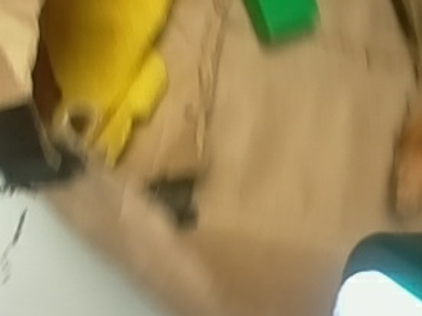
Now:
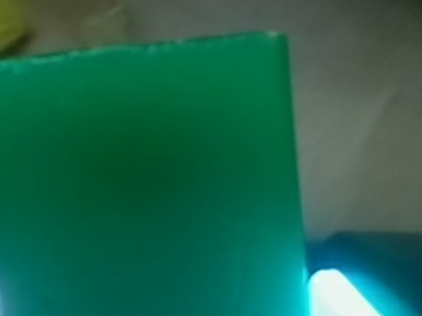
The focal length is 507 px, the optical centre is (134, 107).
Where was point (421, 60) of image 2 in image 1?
out of view
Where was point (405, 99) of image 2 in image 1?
out of view
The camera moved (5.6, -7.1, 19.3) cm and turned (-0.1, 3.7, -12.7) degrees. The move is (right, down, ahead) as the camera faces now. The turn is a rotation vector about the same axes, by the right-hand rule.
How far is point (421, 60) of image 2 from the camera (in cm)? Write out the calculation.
In image 1: out of view, so can't triangulate
Depth by eye ≈ 6.5 cm
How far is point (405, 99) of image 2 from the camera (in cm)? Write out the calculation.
In image 1: out of view, so can't triangulate
Depth by eye ≈ 6.6 cm
